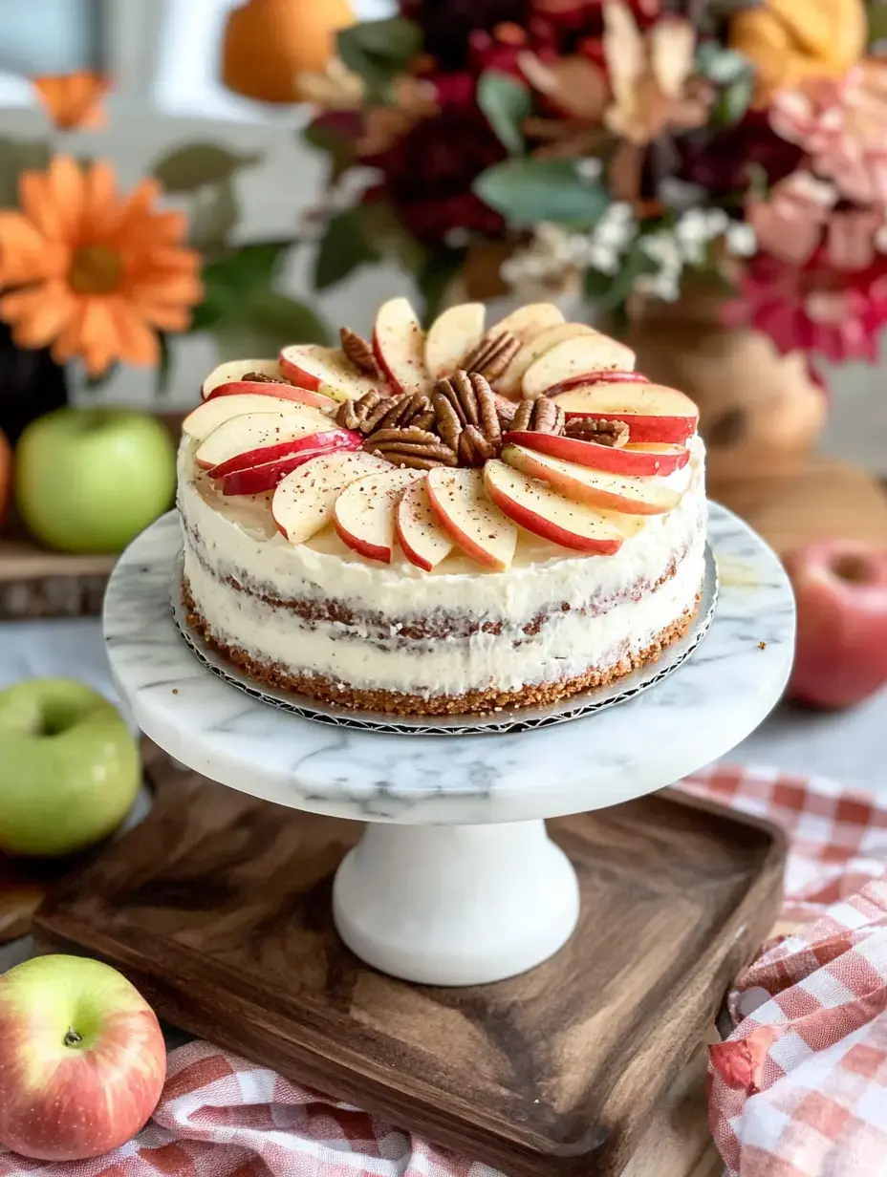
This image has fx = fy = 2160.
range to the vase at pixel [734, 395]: 120 centimetres
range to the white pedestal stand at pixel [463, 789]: 78 centimetres
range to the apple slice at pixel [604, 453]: 82 centimetres
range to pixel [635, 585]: 83 centimetres
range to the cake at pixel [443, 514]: 80 centimetres
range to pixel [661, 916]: 97 centimetres
